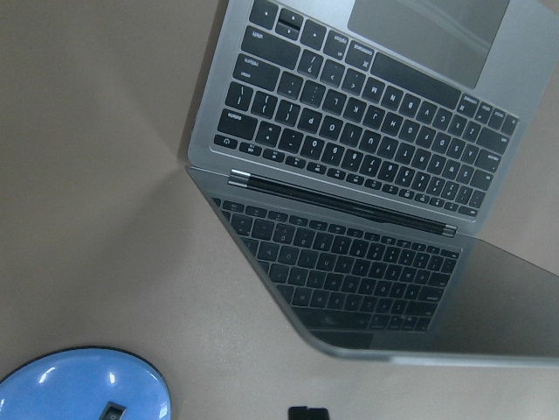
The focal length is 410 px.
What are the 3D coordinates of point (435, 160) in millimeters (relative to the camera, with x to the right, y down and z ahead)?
(137, -46, 359)

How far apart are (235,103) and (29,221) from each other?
0.511 feet

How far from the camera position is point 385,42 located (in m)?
0.304

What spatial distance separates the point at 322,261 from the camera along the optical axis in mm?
178

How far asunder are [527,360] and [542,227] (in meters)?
0.386

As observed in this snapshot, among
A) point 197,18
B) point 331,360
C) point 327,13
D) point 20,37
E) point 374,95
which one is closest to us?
point 20,37

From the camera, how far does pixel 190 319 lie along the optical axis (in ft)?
1.089

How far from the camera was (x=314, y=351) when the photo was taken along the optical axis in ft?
1.291

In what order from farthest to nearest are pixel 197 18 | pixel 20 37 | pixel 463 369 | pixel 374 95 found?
pixel 463 369
pixel 374 95
pixel 197 18
pixel 20 37

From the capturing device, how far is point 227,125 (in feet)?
0.924

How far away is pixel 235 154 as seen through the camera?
29.1cm

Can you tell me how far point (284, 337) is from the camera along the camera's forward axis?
1.227 feet

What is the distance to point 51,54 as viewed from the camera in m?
0.239

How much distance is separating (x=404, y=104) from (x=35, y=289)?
30.7 cm

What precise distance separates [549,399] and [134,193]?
0.663m

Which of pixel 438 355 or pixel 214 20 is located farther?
pixel 214 20

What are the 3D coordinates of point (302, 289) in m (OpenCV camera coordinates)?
(0.008, 0.026, 0.136)

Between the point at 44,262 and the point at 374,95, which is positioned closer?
the point at 44,262

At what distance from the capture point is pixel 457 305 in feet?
0.578

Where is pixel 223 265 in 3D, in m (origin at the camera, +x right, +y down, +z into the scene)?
(-0.046, 0.043, 0.326)

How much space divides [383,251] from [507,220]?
0.270m

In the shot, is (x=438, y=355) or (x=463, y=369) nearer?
(x=438, y=355)

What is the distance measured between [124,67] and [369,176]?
0.202 metres
